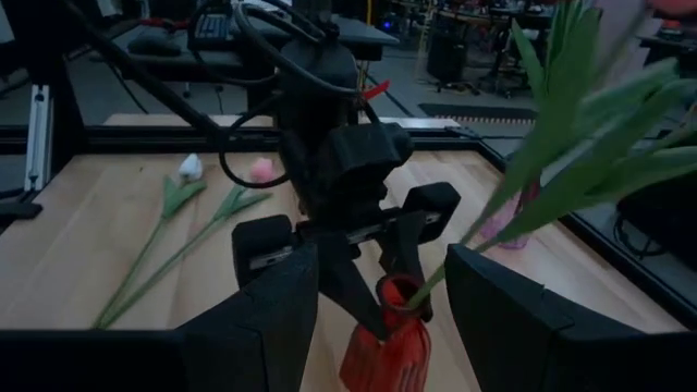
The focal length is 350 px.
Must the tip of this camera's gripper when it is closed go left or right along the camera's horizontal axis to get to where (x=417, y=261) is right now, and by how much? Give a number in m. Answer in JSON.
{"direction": "right", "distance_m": 0.036}

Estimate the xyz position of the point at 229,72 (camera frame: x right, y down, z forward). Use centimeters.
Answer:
(-31.1, -31.7, 89.4)

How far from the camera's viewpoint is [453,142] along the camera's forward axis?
0.719 metres

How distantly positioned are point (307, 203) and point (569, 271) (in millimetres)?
354

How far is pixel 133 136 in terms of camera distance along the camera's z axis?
59.1 cm

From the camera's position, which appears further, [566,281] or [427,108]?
[427,108]

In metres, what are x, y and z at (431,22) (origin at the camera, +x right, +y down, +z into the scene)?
(1.023, -2.255, 4.534)

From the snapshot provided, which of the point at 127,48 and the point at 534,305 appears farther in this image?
the point at 127,48

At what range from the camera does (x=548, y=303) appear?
0.225 ft

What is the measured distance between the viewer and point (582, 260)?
1.494 ft

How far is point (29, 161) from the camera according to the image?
0.466 meters

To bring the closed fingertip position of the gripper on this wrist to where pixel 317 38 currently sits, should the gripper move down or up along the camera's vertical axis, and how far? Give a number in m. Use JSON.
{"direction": "up", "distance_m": 0.142}

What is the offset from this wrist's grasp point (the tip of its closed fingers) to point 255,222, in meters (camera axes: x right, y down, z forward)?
(-0.075, -0.002, 0.126)

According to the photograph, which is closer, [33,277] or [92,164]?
[33,277]

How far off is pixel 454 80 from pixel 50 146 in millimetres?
4524

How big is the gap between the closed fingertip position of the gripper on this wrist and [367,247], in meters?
0.328

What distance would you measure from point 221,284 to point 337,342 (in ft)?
0.436

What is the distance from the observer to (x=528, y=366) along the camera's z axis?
65 millimetres

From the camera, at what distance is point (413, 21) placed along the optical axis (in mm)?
5031

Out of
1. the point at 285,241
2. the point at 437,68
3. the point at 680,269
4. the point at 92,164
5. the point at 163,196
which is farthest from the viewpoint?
the point at 437,68

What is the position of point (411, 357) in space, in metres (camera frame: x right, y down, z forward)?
(0.039, 0.107, 0.236)

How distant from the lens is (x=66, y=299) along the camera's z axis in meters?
0.326

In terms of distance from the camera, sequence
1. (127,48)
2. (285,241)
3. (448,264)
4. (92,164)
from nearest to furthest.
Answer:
(448,264)
(285,241)
(92,164)
(127,48)

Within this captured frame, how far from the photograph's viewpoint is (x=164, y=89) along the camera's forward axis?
0.542 metres

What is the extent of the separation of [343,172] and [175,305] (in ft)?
0.738

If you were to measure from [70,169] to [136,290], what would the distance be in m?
0.291

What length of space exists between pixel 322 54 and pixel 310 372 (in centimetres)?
25.4
